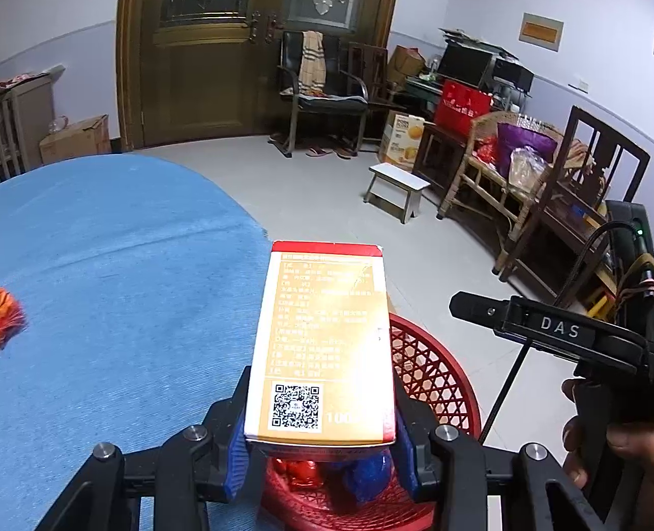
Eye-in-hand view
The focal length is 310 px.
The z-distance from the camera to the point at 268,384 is 93 millimetres.
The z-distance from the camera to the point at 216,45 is 1873 millimetres.
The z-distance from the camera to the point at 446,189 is 1761 millimetres.
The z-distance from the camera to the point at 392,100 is 2462 millimetres.
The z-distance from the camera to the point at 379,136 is 2633 millimetres.
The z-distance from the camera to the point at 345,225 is 1565 millimetres.
